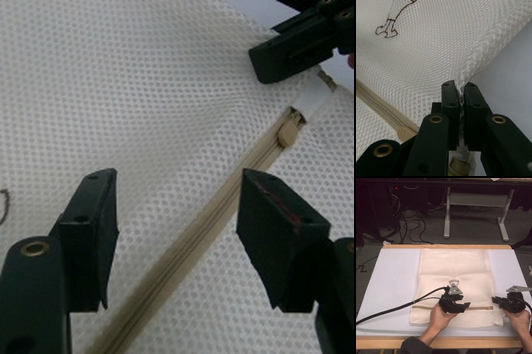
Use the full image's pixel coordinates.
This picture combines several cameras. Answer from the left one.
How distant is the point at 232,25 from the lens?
21.6 centimetres

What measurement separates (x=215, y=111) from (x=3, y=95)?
0.424 feet

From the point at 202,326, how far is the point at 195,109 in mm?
128

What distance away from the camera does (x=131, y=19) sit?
0.217 metres

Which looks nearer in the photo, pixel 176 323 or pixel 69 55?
pixel 176 323

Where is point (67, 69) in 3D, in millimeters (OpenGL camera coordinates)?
(-71, 69, -198)

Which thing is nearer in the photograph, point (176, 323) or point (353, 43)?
point (176, 323)

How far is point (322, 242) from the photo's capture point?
2.96 inches

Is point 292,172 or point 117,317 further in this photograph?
point 292,172

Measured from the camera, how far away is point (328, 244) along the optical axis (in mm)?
75

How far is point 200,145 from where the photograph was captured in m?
0.188

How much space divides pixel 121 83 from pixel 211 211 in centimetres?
10.3

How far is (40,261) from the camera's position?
0.064m

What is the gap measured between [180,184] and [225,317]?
67 mm

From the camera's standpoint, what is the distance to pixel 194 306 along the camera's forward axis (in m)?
0.146

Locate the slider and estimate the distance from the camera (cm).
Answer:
(288, 133), 20.5 cm

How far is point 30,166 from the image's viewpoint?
0.541 feet

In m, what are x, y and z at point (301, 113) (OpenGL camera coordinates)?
(0.080, 0.042, -0.215)
